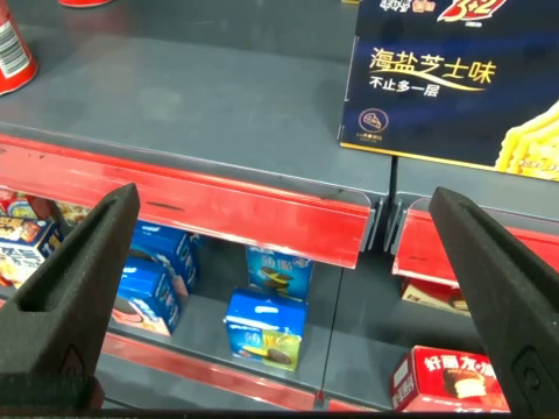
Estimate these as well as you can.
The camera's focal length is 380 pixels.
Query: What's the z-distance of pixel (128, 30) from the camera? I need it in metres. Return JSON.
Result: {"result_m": 0.362}
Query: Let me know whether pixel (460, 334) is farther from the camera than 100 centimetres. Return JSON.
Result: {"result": false}
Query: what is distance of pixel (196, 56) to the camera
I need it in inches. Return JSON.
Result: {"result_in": 12.9}
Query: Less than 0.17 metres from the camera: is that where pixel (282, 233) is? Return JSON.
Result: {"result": false}
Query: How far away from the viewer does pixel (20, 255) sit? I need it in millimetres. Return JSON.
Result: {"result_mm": 523}
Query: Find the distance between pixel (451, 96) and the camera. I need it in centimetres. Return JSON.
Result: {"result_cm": 20.1}
